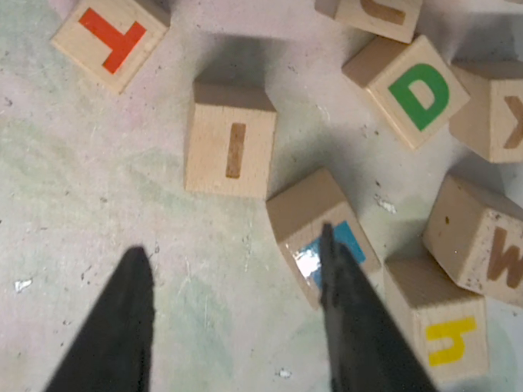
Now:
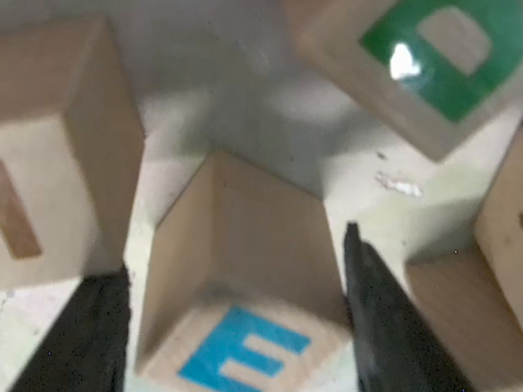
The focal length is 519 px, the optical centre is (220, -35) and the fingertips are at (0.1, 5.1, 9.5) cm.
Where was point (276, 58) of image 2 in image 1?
[333, 116]
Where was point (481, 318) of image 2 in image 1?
[426, 281]
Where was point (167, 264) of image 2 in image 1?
[277, 212]
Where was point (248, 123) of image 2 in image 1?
[315, 152]
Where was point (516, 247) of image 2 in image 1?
[443, 235]
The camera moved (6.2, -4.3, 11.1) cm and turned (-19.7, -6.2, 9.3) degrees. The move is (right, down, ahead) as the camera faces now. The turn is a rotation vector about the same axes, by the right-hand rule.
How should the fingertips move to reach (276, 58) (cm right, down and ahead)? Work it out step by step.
Same point in image 1: (333, 116)
Lens distortion: small, but non-square pixels can throw off triangulation
Depth by eye ≈ 10.3 cm
Right of the camera = (x - centre x) * depth / focal length = (276 - 220) * 10.3 / 519 = 1.1 cm
Down from the camera = (y - centre y) * depth / focal length = (58 - (-35)) * 10.3 / 519 = 1.8 cm
From the fingertips = (right, down, depth) - fingertips = (1.1, 1.8, 10.3) - (0.1, 5.1, 9.5) = (1.0, -3.3, 0.8) cm
Is that point where the fingertips would close? no
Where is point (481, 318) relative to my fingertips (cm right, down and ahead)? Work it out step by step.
Same point in image 1: (426, 281)
Lens distortion: small
Corrected for the turn = (426, 281) rotated by (19.7, 6.2, -9.3) degrees = (496, 45)
Shift in y = 45 - 318 = -273 px
Pixels from centre = 45 - (-35) = 80 px
Depth = (focal length * move down - pixels from centre * move ahead) / shift = (519 * (-4.3) - 80 * 11.1) / (-273) = (-2231.7 - 888) / (-273) = -3119.7 / (-273) = 11.4 cm
Right of the camera ≈ 5.7 cm
Down from the camera ≈ 7.2 cm
From the fingertips = (right, down, depth) - fingertips = (5.7, 7.2, 11.4) - (0.1, 5.1, 9.5) = (5.6, 2.1, 1.9) cm
Is that point where the fingertips would close? no
